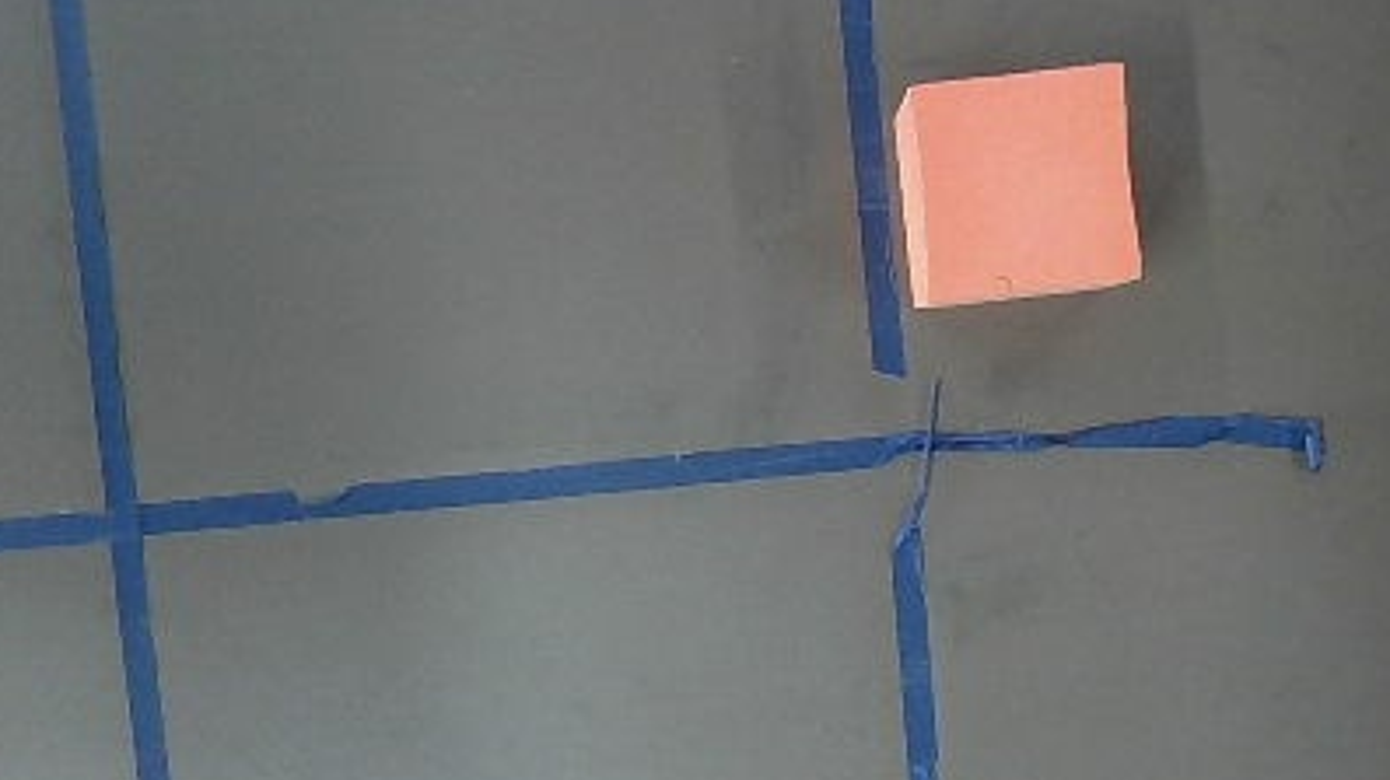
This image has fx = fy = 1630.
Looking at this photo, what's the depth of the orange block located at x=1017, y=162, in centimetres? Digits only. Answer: 45.4
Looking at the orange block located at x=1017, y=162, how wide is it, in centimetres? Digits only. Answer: 6.3
